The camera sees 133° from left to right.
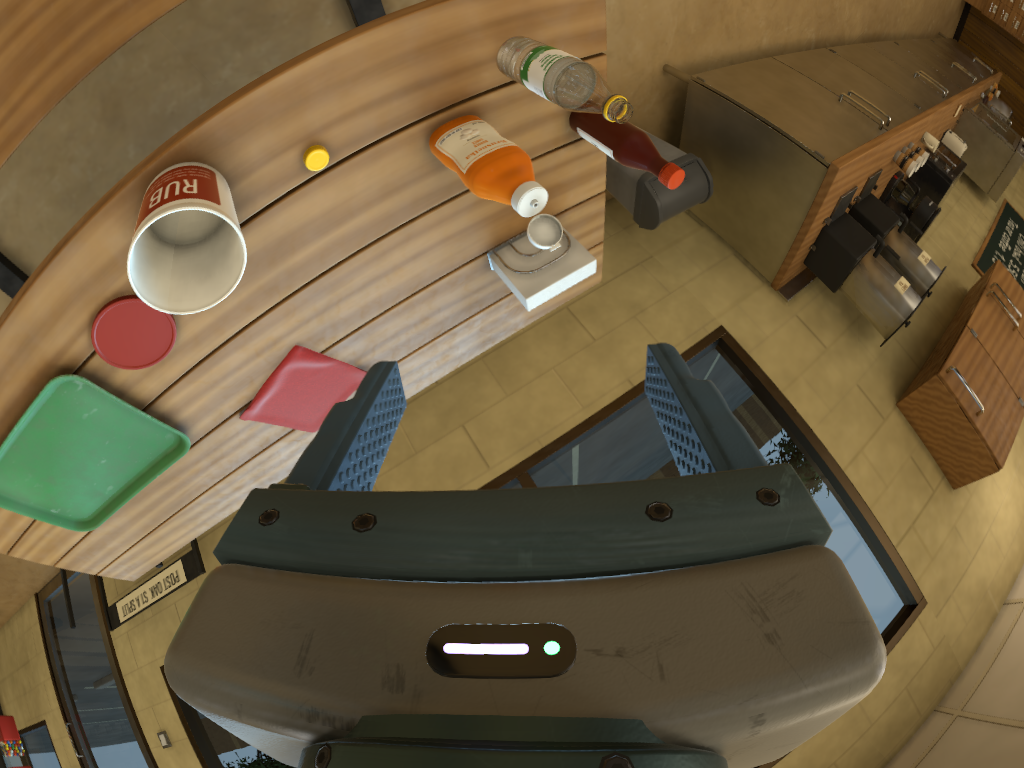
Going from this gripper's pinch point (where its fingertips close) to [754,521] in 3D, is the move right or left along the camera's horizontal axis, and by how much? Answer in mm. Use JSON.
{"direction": "right", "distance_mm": 36}

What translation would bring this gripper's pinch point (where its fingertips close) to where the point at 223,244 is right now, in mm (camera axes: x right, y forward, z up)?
(-341, 259, 159)

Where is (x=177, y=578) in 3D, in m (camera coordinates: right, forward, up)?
(-1.409, 1.362, -0.819)

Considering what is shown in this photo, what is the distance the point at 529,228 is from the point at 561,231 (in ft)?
0.119

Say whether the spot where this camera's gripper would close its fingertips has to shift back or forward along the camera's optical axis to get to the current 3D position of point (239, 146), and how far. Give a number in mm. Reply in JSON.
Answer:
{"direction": "forward", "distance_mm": 219}

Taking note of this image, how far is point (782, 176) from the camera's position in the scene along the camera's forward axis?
1.308 meters

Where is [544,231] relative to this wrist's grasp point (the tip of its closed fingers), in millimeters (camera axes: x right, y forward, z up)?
(33, 318, 170)

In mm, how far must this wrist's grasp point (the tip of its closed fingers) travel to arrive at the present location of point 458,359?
839

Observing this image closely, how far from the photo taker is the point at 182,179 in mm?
327

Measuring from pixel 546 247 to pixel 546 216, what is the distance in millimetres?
39

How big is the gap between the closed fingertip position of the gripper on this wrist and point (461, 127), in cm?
47.3

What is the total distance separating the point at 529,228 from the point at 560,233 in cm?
3.6

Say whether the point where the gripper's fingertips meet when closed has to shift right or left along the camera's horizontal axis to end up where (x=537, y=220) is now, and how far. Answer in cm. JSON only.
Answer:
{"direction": "right", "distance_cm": 2.5}

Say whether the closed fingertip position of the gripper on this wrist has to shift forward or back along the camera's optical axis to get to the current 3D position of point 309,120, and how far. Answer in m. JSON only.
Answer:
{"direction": "forward", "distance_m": 0.247}

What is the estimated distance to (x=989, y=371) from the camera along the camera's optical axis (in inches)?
41.64

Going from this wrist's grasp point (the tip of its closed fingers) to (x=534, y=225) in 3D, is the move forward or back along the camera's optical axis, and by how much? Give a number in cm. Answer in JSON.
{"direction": "forward", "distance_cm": 31.6}

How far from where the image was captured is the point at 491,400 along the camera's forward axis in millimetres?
1662

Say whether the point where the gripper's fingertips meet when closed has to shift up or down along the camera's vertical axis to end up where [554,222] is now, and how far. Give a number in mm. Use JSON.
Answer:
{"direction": "up", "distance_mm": 182}

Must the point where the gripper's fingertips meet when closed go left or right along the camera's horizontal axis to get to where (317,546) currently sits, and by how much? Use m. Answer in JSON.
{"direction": "left", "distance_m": 0.037}

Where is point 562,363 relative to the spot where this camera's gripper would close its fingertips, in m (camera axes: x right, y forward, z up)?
(0.190, 1.523, 0.075)
